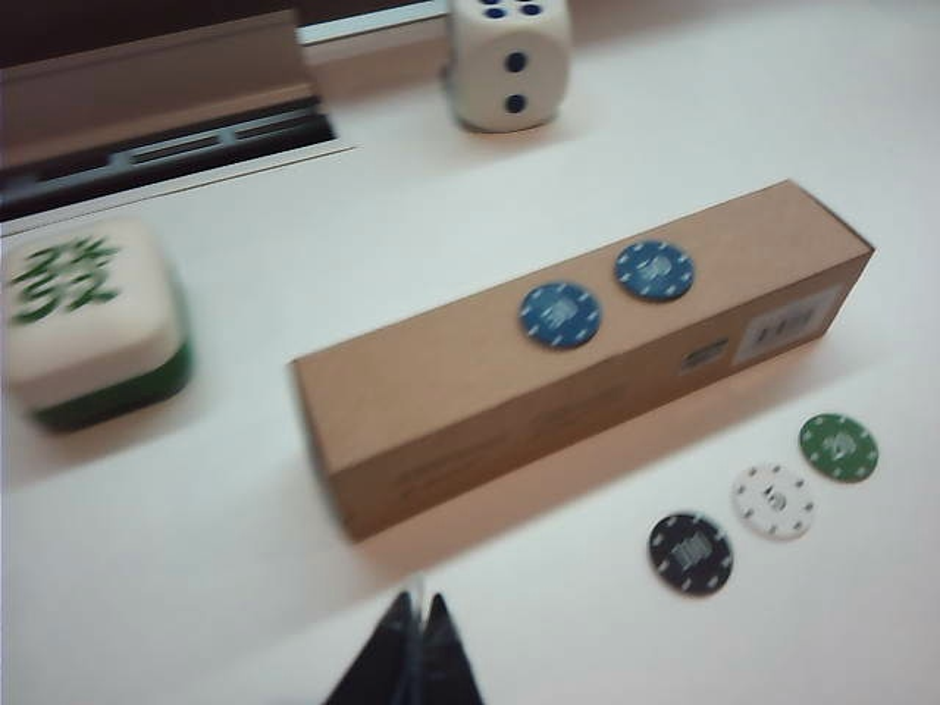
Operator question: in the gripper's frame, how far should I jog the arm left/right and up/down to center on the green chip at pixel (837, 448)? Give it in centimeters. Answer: 19.2 cm to the right, then 13.3 cm down
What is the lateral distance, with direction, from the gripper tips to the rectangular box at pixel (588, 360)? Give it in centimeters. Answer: 5.6 cm to the right
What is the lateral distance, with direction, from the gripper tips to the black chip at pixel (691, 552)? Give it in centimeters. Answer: 10.7 cm to the right
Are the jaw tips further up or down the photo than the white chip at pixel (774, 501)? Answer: Down
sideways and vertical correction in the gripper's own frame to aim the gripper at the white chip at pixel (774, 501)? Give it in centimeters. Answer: 15.2 cm to the right, then 14.6 cm down
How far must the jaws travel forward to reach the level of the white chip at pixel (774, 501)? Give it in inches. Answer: Roughly 7.6 in
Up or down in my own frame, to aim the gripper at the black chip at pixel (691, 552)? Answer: Down
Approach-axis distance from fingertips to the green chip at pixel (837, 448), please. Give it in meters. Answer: Roughly 0.219 m
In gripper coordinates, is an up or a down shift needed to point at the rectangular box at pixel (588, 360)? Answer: Down
